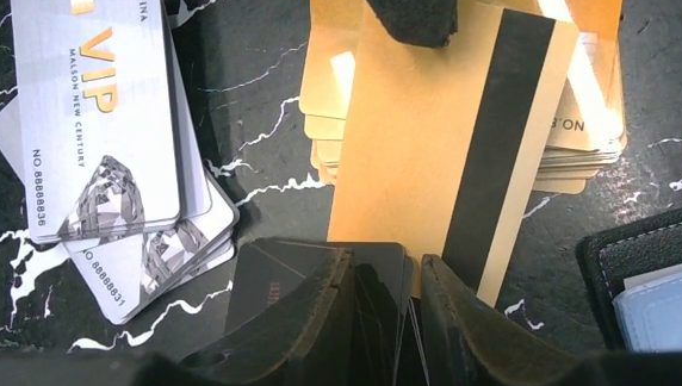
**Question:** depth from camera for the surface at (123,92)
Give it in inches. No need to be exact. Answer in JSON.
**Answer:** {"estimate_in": 7}

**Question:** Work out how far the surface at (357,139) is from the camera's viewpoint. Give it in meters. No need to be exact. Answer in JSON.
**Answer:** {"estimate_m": 0.15}

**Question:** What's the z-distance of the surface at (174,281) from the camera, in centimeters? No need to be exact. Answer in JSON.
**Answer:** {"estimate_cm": 18}

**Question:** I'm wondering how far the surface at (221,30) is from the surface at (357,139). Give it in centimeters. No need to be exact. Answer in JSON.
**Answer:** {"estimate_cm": 7}

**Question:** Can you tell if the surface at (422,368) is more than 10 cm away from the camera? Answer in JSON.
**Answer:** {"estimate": true}

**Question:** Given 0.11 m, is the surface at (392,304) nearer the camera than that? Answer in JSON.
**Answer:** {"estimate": false}

